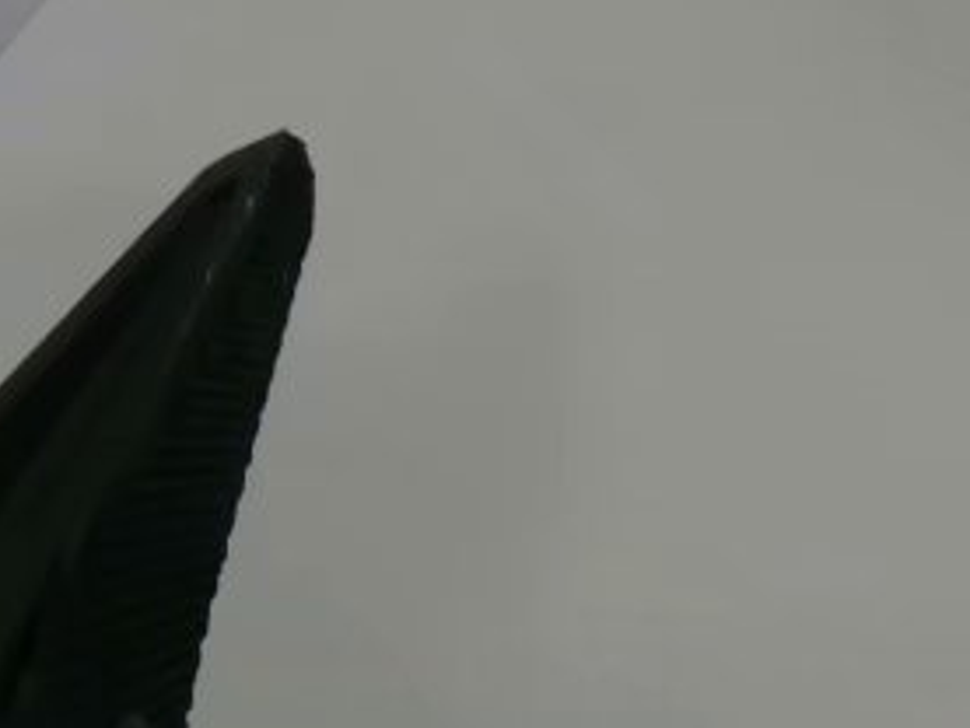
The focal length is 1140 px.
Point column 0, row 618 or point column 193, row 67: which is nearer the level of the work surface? Point column 193, row 67
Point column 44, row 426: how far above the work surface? 169 mm
